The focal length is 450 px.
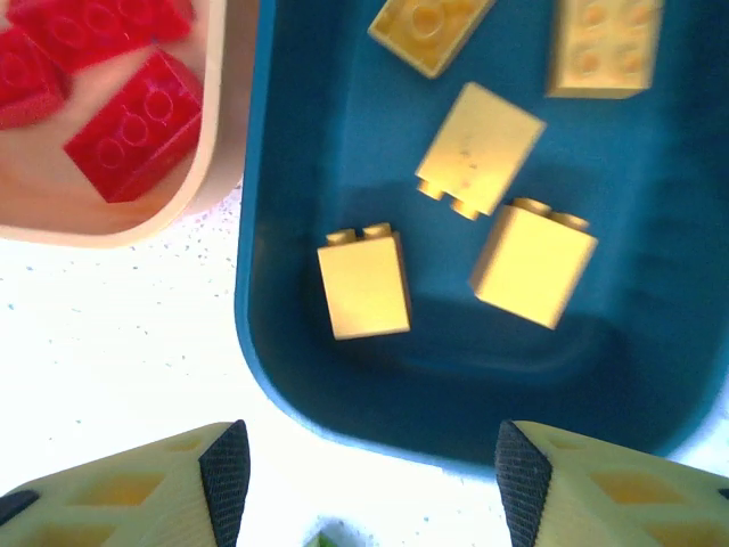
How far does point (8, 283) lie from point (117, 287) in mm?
66

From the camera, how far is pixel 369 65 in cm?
19.5

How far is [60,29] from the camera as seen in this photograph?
18.7cm

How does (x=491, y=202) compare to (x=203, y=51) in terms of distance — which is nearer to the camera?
(x=491, y=202)

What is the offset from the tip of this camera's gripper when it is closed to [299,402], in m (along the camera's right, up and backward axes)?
(-0.026, -0.011, -0.071)

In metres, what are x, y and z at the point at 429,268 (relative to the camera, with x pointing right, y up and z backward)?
(0.030, 0.005, -0.208)

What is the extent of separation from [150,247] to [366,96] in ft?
0.435

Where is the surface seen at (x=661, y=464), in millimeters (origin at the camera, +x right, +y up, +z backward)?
(46, -29, -69)

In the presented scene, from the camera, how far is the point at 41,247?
0.779 ft

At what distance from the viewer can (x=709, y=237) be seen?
15.2cm

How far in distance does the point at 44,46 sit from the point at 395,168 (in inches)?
6.31

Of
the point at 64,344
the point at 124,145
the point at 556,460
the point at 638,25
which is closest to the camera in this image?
the point at 556,460

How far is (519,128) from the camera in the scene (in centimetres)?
16.1

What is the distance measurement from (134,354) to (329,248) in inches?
5.42

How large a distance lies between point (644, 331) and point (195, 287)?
0.207m

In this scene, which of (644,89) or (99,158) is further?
(99,158)

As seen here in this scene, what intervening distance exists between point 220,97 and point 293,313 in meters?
0.089

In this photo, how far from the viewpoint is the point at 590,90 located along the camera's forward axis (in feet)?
0.567

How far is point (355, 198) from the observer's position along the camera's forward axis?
0.206 metres

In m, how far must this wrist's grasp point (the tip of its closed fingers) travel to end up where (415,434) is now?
0.080

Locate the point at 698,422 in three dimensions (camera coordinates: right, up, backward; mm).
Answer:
(107, -46, -142)

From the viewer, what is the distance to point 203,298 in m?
0.230

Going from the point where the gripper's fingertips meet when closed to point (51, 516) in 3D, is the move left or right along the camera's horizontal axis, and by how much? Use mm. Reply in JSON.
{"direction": "left", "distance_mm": 42}

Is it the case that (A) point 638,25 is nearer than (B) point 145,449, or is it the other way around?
(B) point 145,449

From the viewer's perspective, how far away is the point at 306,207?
0.193 metres

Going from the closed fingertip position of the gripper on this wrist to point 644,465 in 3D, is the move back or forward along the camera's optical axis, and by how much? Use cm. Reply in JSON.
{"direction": "back", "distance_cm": 2.4}

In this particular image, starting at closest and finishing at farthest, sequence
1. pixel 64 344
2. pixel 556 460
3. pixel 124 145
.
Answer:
pixel 556 460 < pixel 124 145 < pixel 64 344
